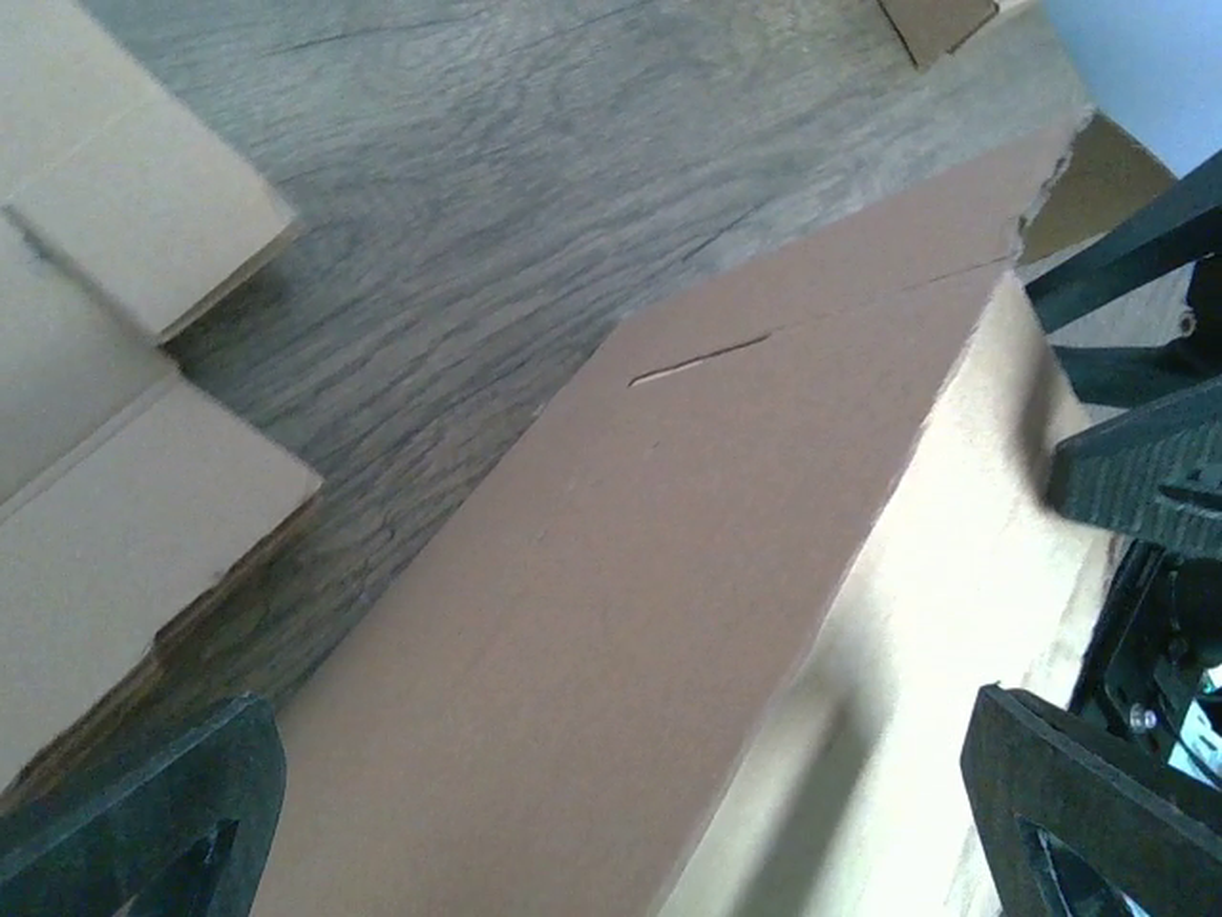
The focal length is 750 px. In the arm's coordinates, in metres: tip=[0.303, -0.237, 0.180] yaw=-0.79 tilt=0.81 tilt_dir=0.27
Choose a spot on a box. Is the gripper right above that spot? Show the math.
Box: pixel (673, 677)
Where the gripper would land: (546, 722)
Gap right in the image ~ 0.013 m
Gap up in the image ~ 0.007 m
Image right, in the arm's axes = (cos(yaw), sin(yaw)) = (cos(-0.79), sin(-0.79)) = (0.704, -0.710)
Image up, in the arm's axes = (-sin(yaw), cos(yaw)) = (0.710, 0.704)
Move = gap right * image right + gap up * image up = 0.013 * (0.704, -0.710) + 0.007 * (0.710, 0.704) = (0.014, -0.004) m
Goal = tip + move = (0.303, -0.237) + (0.014, -0.004) = (0.317, -0.241) m
Distance to move = sqrt(0.014**2 + (-0.004)**2) = 0.015 m
Lined up (within 0.02 m)? 0.015 < 0.02, so yes
